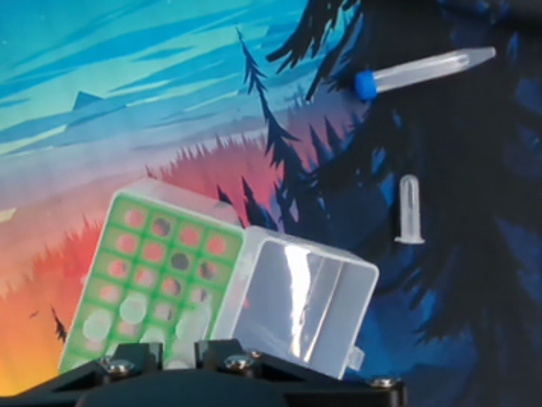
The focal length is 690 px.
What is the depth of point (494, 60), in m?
0.532
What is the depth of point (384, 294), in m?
0.555
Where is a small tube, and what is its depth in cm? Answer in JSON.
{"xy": [408, 237], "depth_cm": 54.2}
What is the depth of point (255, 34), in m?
0.539
